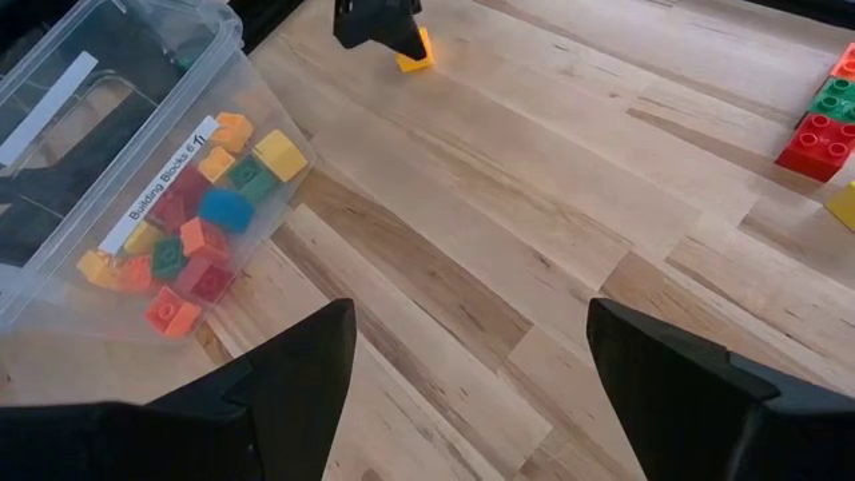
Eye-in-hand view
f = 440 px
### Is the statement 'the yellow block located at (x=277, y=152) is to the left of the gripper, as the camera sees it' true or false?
true

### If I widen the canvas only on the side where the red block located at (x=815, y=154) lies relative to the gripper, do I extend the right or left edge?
right

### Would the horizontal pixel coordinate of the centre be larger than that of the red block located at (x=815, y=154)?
no

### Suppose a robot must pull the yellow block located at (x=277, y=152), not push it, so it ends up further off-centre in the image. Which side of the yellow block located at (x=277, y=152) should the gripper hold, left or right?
left

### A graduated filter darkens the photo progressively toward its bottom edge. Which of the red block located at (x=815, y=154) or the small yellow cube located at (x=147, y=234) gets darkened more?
the small yellow cube

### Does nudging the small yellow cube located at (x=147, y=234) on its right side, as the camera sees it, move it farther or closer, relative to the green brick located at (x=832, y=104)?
farther

